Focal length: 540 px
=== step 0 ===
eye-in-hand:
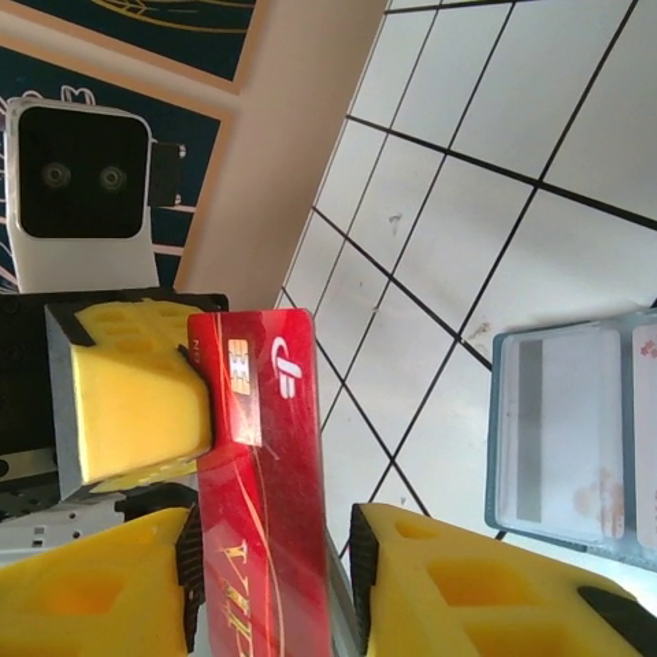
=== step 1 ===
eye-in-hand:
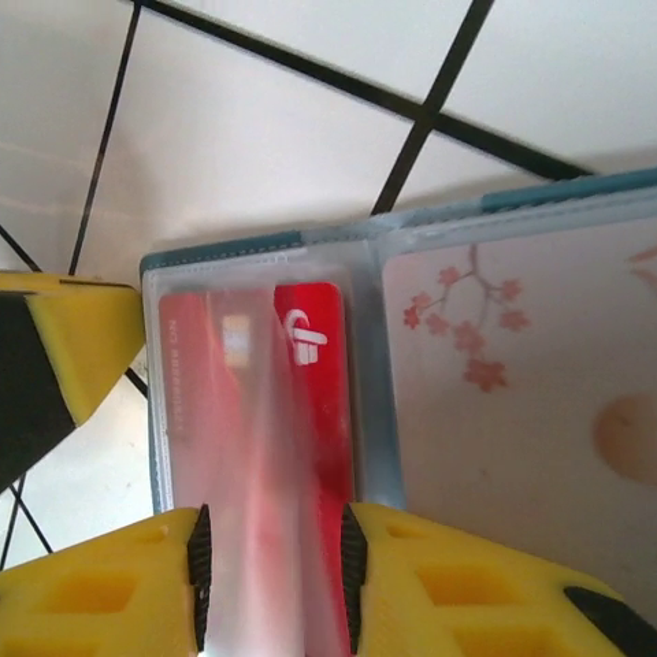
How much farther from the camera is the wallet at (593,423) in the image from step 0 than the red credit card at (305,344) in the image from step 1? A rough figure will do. 12 cm.
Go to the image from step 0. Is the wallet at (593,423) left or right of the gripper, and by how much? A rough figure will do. Right 14 cm.
